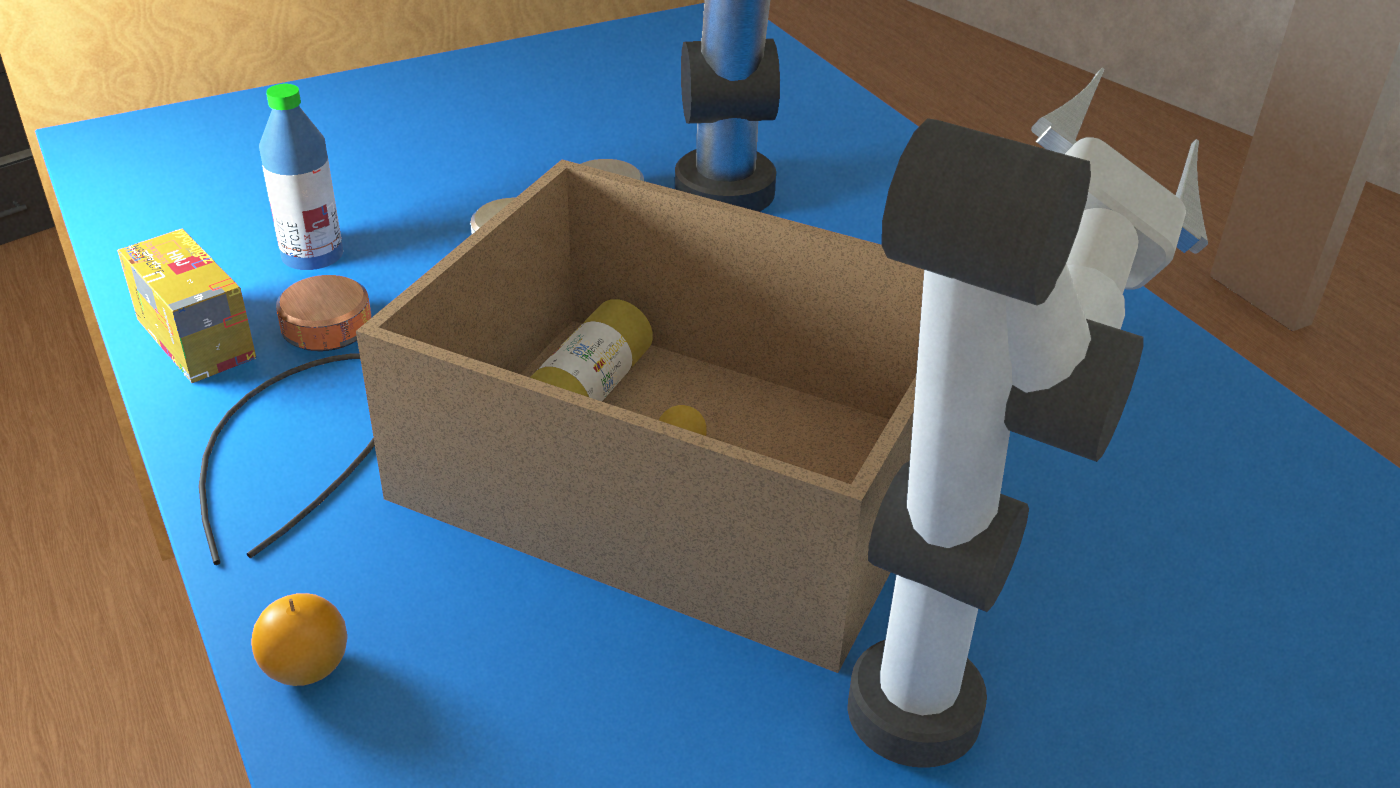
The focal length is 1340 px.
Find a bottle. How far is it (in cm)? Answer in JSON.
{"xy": [299, 184], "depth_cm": 130.1}
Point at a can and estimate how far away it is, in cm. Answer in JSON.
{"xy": [323, 312], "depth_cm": 124.3}
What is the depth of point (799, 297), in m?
1.160
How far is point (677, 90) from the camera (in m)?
1.706
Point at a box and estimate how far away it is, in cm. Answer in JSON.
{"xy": [188, 304], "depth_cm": 117.0}
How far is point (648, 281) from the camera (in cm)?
122.7
